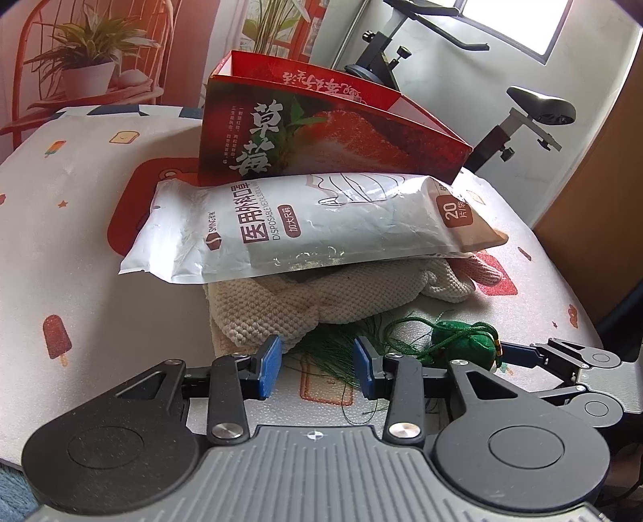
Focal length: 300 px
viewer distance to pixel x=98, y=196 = 25.2cm
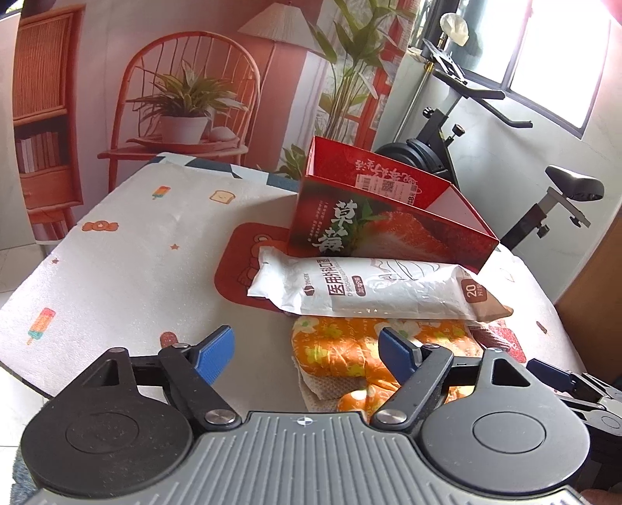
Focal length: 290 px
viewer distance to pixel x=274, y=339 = 30.7cm
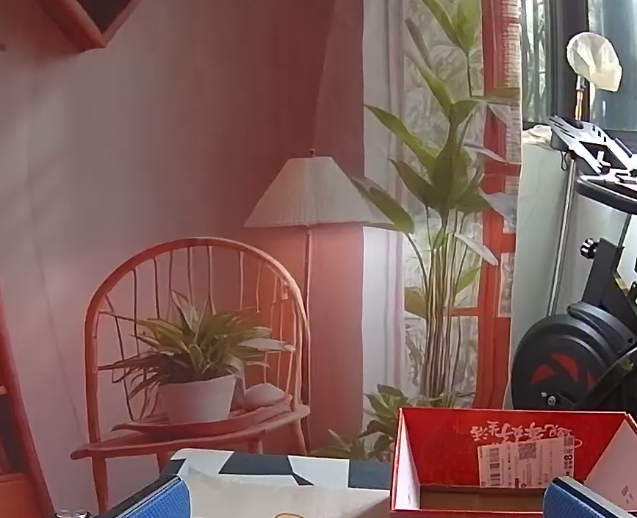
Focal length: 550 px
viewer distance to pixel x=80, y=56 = 78.6cm
